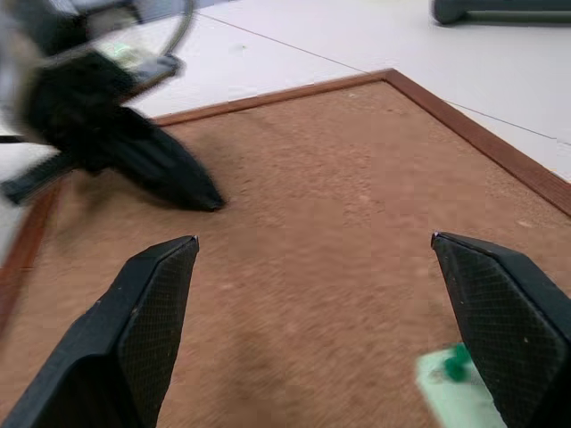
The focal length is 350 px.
whats closer to the camera the surface at x=566, y=244 or the surface at x=141, y=119
the surface at x=566, y=244

whats closer to the camera the surface at x=320, y=270 or the surface at x=167, y=227
the surface at x=320, y=270

How far back from the lens is the surface at x=235, y=277?
156 mm

Let me know the depth of the surface at x=310, y=248.
165 mm

Can you estimate how far the surface at x=320, y=270 is from the surface at x=167, y=227?
87 mm

